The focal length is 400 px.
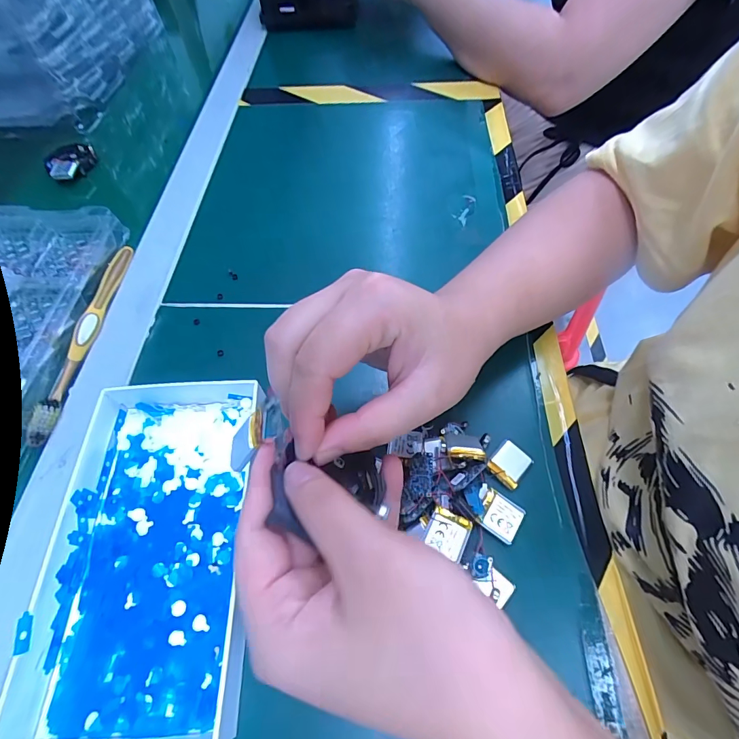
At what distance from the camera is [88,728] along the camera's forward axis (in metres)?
0.187

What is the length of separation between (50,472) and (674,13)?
0.656m

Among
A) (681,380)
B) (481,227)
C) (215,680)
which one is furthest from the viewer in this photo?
(481,227)

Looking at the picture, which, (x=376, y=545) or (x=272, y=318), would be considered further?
(x=272, y=318)

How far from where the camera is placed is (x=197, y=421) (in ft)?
0.852

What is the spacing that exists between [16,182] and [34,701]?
0.594m

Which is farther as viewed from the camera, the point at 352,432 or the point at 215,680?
the point at 215,680

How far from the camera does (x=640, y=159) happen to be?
243mm

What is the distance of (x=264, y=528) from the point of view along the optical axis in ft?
0.518

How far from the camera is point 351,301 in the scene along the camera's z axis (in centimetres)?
16.4

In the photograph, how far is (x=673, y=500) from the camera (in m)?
0.214

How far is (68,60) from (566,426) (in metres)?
0.617

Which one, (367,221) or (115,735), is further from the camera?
(367,221)

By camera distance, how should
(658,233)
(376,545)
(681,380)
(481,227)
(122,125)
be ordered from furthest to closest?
1. (122,125)
2. (481,227)
3. (658,233)
4. (681,380)
5. (376,545)

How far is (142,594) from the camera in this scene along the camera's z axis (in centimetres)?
21.3

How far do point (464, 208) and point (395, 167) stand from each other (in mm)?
87

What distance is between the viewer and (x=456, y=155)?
1.338ft

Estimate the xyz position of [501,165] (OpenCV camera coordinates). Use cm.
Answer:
(12.9, -19.9, 39.3)

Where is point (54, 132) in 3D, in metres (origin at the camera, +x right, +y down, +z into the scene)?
(-0.370, -0.279, 0.473)

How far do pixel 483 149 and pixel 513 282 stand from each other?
0.251 metres

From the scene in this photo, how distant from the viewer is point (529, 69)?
434 mm

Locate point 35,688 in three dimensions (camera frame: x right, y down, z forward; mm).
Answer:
(-157, 150, 189)

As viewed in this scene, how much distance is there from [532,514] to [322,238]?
11.08 inches
